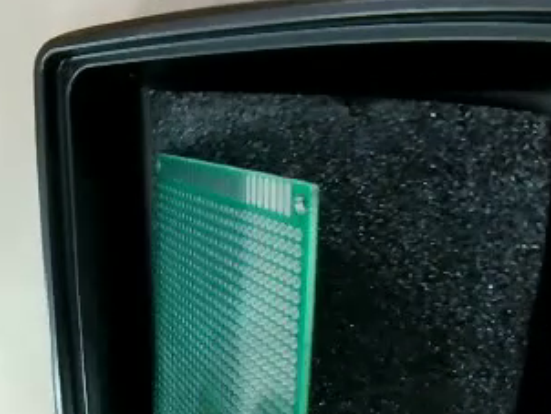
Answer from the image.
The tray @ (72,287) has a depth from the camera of 166 millimeters.
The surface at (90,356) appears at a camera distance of 170 millimeters.
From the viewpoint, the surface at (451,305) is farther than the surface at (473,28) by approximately 27 millimeters.
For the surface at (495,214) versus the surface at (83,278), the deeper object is the surface at (83,278).
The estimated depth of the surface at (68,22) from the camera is 195 millimeters.
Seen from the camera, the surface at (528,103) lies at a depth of 126 millimeters.
